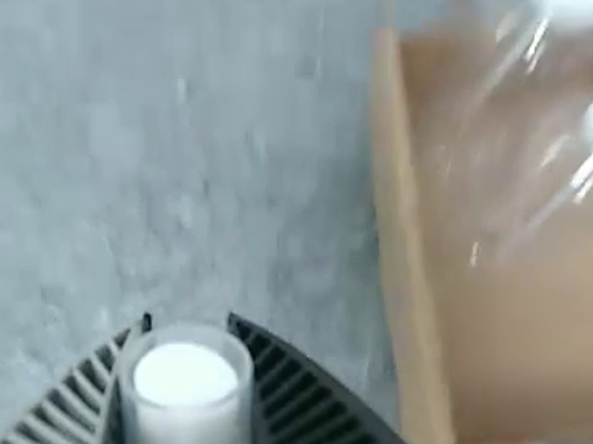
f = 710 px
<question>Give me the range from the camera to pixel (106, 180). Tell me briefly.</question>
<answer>In this image, the depth of pixel (106, 180) is roughly 349 mm.</answer>
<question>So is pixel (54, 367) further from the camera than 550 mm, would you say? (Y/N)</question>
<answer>N.</answer>
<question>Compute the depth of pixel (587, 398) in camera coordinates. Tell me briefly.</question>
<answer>The distance between the lens and pixel (587, 398) is 308 mm.</answer>
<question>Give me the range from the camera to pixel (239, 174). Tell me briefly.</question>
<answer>The camera sees pixel (239, 174) at a depth of 354 mm.</answer>
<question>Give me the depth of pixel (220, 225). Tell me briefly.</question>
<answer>The range from the camera to pixel (220, 225) is 343 mm.</answer>
